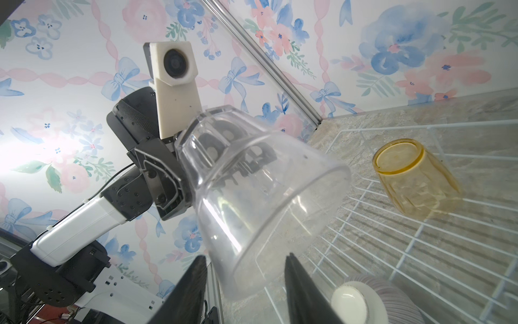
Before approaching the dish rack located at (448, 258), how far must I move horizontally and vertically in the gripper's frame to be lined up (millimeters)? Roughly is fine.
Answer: right 275 millimetres and down 128 millimetres
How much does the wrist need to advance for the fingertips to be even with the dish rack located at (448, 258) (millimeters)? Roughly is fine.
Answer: 98 millimetres
